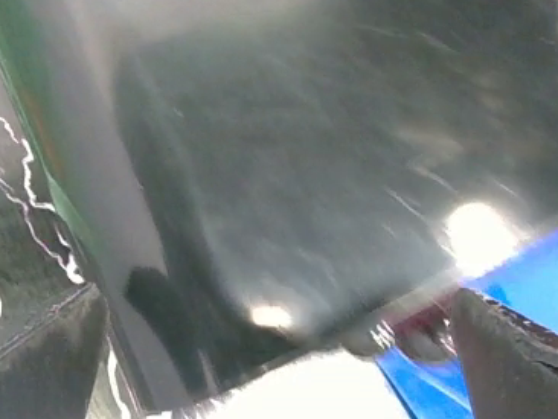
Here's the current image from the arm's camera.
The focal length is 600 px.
Question: Where along the depth axis is pixel x=537, y=102, counting from the camera?
A. 7.5 inches
B. 4.0 inches
C. 2.1 inches
D. 14.0 inches
Answer: A

Question: How far away from the viewer does pixel x=403, y=96 sit?
A. 7.0 inches
B. 14.1 inches
Answer: A

Question: Compare the depth of pixel x=214, y=47 and pixel x=552, y=413. Which is farther?
A. pixel x=214, y=47
B. pixel x=552, y=413
Answer: A

Question: Let me check the distance from pixel x=403, y=96 to pixel x=60, y=46.
A. 2.7 inches
B. 8.0 inches
C. 3.8 inches
D. 5.5 inches
Answer: C

Question: What's the range from the camera to pixel x=60, y=46?
A. 13.6 inches
B. 6.3 inches
Answer: B

Question: what's the real distance pixel x=183, y=136 to pixel x=552, y=413
A. 8.4 inches
B. 16.4 inches
C. 4.3 inches
D. 2.2 inches
Answer: C

